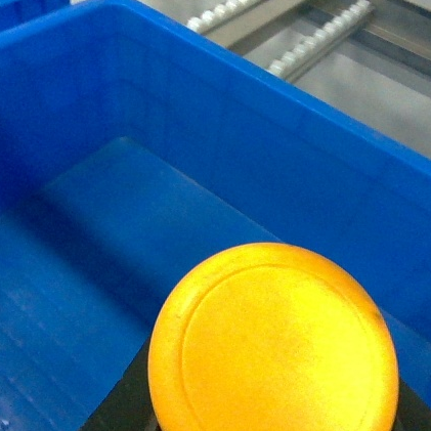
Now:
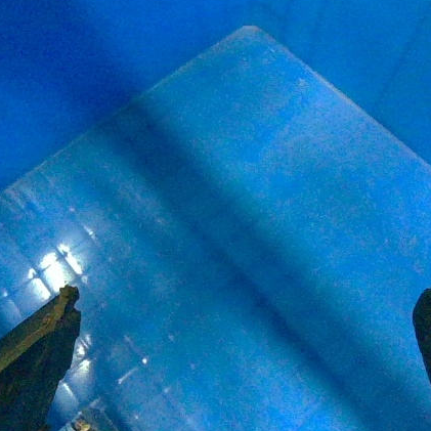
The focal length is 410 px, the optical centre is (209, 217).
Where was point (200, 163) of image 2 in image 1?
[91, 232]
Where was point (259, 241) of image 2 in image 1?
[139, 281]
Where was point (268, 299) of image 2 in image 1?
[148, 321]
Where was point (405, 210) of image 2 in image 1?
hidden
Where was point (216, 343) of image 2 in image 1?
[111, 358]
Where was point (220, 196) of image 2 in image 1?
[108, 253]
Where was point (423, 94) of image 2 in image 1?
[234, 172]
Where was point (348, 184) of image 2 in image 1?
[199, 236]
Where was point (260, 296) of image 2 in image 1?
[142, 320]
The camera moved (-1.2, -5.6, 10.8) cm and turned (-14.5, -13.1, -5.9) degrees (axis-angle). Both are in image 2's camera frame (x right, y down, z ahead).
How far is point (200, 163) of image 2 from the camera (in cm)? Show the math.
Same point in image 1: (91, 232)
Lens distortion: small
With the camera's turn undone = (91, 232) rotated by (14.5, 13.1, 5.9) degrees = (191, 121)
Shift in y = 121 − 163 = -42 px
Pixels from centre = 121 − 217 = -96 px
Depth = (focal length × move down − pixels from centre × move ahead) ÷ shift = (410 × (-5.6) − (-96) × 10.8) ÷ (-42) = (-2296 − (-1036.8)) ÷ (-42) = -1259.2 ÷ (-42) = 30.0 cm
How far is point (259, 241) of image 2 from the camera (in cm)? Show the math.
Same point in image 1: (139, 281)
Lens distortion: small
With the camera's turn undone = (139, 281) rotated by (14.5, 13.1, 5.9) degrees = (233, 174)
Shift in y = 174 − 241 = -67 px
Pixels from centre = 174 − 217 = -43 px
Depth = (focal length × move down − pixels from centre × move ahead) ÷ shift = (410 × (-5.6) − (-43) × 10.8) ÷ (-67) = (-2296 − (-464.4)) ÷ (-67) = -1831.6 ÷ (-67) = 27.3 cm
